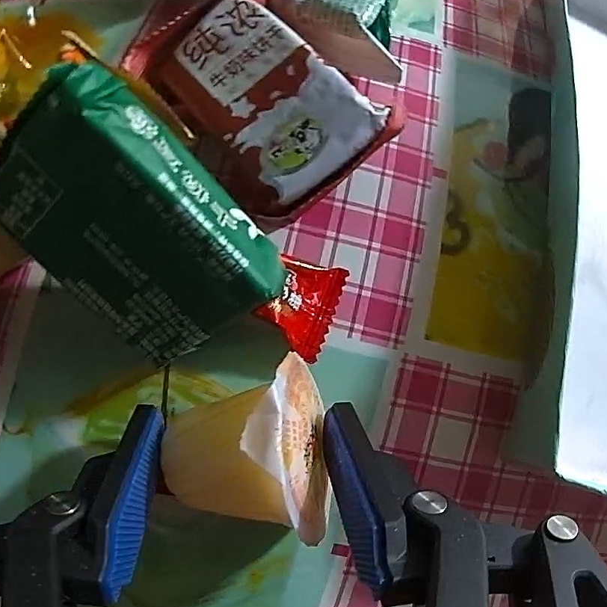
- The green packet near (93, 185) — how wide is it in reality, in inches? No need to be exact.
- Somewhere near 2 in.
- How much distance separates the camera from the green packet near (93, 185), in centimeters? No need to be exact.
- That's 9 cm.
